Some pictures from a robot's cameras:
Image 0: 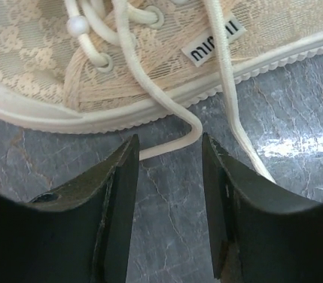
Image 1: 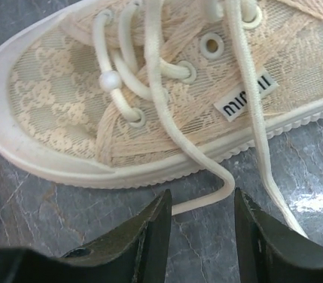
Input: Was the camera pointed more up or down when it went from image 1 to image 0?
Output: down
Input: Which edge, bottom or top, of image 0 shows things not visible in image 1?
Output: bottom
